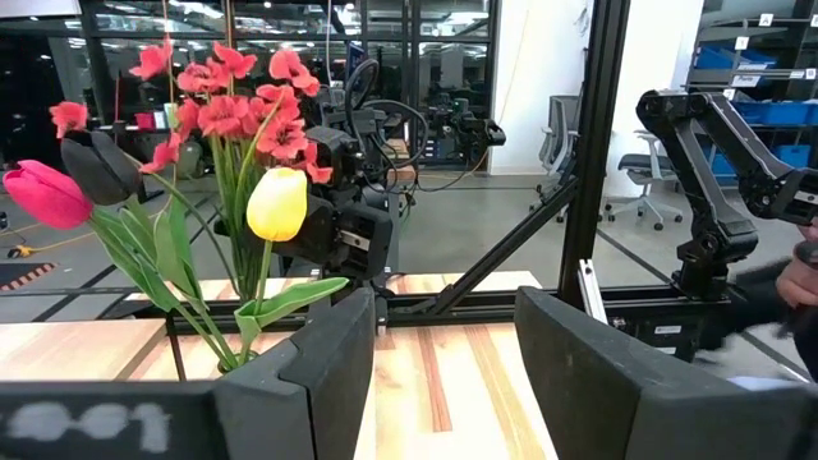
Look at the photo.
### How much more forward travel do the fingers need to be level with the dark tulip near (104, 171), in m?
0.159 m.

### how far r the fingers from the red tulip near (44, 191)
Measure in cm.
27.8 cm.

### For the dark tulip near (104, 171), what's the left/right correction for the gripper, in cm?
Left by 20.5 cm.

